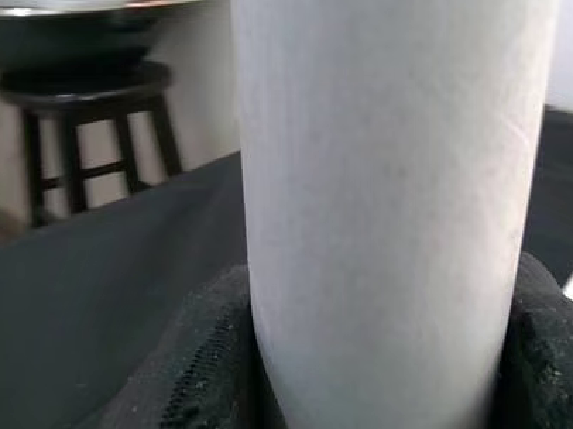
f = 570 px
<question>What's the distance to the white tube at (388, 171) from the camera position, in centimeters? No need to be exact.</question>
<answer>approx. 6 cm</answer>
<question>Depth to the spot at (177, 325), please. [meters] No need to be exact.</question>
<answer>approx. 0.08 m</answer>
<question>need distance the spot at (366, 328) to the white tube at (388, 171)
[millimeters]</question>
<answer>approx. 18 mm</answer>
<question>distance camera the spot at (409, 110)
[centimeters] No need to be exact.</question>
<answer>approx. 5 cm</answer>
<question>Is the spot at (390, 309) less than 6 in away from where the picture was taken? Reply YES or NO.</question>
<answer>YES</answer>
